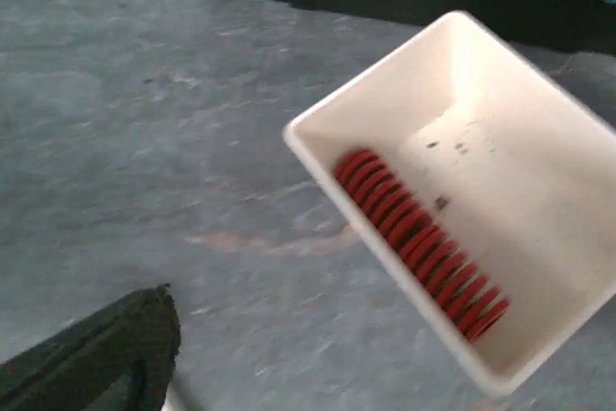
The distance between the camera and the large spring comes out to 23.2 centimeters.
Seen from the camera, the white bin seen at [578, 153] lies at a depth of 23.2 centimeters.
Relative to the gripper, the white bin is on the right.
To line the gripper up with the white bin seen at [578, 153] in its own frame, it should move 8.9 centimeters to the right and 3.9 centimeters down.
